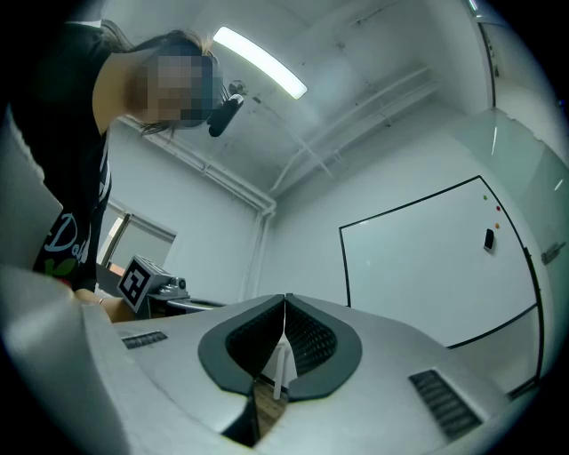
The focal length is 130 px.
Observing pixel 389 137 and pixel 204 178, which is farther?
pixel 204 178

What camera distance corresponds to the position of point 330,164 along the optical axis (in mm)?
2081

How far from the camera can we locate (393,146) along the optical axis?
4.168 feet

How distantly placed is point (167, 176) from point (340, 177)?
243.9 cm

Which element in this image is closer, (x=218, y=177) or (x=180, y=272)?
(x=180, y=272)

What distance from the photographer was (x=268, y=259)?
6.736 ft

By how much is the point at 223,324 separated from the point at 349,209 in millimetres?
1608

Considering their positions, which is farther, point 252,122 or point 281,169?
point 281,169

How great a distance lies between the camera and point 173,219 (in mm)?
1338

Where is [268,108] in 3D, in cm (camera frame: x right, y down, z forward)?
(-20.5, -138.3, 127.7)

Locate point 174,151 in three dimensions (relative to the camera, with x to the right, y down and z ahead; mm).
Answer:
(-1548, -1046, 1415)

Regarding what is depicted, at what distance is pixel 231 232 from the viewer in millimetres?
1806

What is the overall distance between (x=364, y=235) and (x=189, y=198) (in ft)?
6.538

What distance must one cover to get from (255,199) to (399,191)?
75.47 inches

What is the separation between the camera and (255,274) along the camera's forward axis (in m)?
1.789

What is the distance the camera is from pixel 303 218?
198.8 cm

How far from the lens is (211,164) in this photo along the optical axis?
156.9 cm

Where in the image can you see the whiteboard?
(427, 267)
